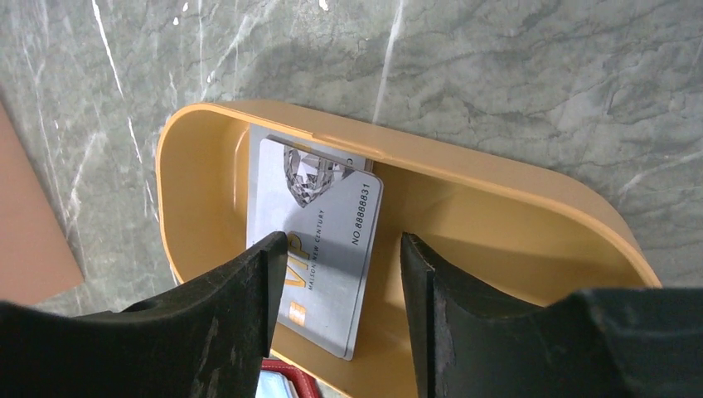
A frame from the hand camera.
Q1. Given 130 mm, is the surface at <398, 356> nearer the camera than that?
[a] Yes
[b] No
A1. [b] No

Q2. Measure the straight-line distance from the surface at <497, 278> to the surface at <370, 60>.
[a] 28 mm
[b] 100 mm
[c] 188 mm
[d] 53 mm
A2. [b] 100 mm

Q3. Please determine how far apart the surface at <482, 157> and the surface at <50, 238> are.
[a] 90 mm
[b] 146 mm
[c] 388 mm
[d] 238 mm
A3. [c] 388 mm

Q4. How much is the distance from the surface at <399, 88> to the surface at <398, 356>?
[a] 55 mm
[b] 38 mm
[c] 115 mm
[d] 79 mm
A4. [c] 115 mm

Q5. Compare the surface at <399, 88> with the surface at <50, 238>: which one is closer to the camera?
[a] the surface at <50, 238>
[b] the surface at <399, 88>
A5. [b] the surface at <399, 88>

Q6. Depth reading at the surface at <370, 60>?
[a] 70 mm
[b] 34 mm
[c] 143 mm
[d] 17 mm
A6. [c] 143 mm

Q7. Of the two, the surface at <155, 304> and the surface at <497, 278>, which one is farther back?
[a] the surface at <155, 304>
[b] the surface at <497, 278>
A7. [b] the surface at <497, 278>

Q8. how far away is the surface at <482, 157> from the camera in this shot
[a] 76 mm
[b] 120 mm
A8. [b] 120 mm

